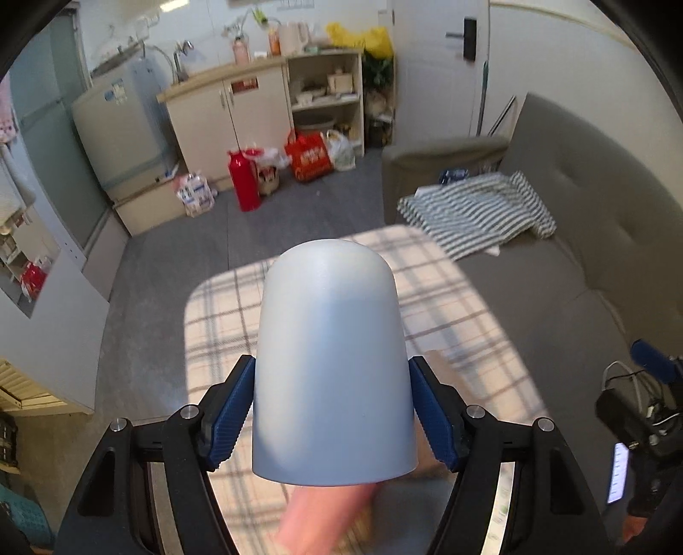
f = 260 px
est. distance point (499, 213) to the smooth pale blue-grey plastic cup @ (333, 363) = 31.7 inches
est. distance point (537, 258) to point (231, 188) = 66.8 inches
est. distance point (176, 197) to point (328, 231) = 39.0 inches
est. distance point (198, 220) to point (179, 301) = 23.3 inches
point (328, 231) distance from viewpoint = 47.8 inches
